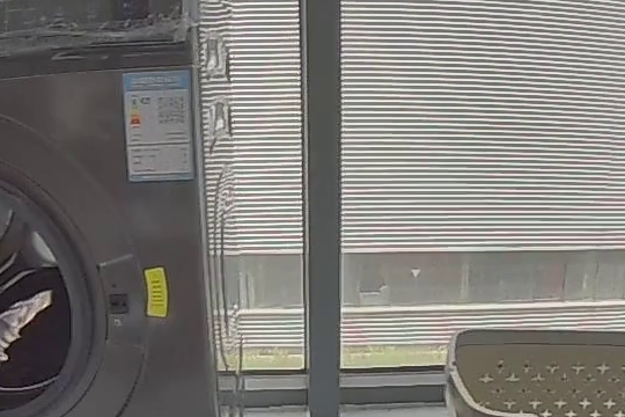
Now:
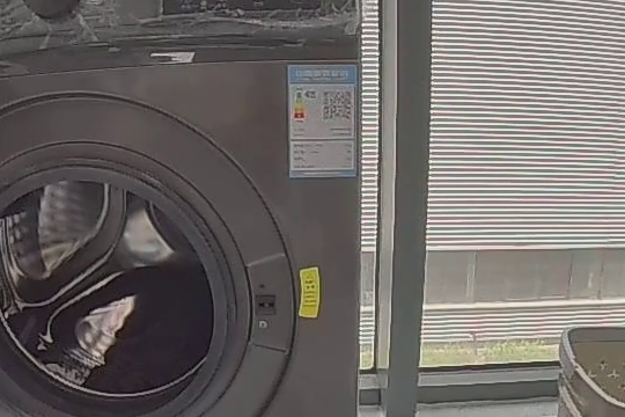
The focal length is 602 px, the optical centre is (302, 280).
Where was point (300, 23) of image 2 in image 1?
[130, 33]
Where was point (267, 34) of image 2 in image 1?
[101, 44]
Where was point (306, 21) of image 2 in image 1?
[135, 30]
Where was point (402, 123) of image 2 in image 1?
[314, 124]
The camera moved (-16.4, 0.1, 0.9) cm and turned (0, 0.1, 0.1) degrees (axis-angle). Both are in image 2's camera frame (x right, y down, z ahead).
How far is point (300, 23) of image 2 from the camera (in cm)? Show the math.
Match in image 1: (130, 33)
Lens distortion: too large to triangulate
Depth by eye ≈ 53.6 cm
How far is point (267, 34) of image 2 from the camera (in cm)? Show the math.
Match in image 1: (101, 44)
Lens distortion: too large to triangulate
Depth by eye ≈ 54.0 cm
